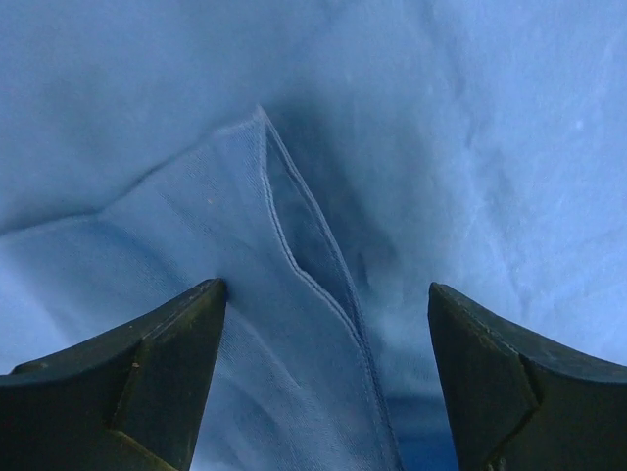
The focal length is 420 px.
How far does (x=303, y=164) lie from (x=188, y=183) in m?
0.041

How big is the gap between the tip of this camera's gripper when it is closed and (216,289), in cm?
3.7

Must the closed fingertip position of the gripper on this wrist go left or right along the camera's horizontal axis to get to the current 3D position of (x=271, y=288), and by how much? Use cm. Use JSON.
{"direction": "left", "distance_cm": 1.9}

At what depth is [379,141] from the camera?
0.143 m

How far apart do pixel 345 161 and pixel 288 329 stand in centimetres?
6.5

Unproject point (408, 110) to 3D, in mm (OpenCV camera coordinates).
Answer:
(31, -41, 137)

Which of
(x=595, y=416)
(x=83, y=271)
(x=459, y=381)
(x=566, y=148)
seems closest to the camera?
(x=595, y=416)

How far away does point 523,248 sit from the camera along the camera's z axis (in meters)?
0.163

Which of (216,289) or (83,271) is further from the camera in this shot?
(83,271)

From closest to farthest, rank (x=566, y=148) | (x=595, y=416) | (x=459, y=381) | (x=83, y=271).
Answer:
(x=595, y=416) → (x=459, y=381) → (x=566, y=148) → (x=83, y=271)

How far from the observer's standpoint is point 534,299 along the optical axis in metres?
0.177

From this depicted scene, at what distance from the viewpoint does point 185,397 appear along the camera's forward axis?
112 mm

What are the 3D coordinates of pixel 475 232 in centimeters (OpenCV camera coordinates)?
(6.3, -0.1, 16.0)

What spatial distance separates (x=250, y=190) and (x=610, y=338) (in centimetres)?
17.3

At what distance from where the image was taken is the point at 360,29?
4.91 inches

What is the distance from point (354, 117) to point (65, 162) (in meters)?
0.106

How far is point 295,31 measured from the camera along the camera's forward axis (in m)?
0.127

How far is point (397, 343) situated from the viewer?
0.647 ft

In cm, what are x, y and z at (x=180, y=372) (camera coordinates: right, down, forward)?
(-3.3, 3.4, 10.8)

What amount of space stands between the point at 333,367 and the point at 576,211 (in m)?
0.108

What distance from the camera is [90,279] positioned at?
0.538 feet

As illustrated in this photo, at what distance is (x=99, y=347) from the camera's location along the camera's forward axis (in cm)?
8.7

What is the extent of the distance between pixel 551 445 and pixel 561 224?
0.113m

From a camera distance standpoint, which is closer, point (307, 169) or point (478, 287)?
point (307, 169)

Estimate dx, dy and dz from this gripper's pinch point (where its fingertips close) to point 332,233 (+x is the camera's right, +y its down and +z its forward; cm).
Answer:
(0.4, -2.0, 1.6)

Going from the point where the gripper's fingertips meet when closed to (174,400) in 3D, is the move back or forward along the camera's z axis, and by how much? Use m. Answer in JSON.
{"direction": "back", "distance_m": 0.045}

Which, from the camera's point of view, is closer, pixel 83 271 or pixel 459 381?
pixel 459 381
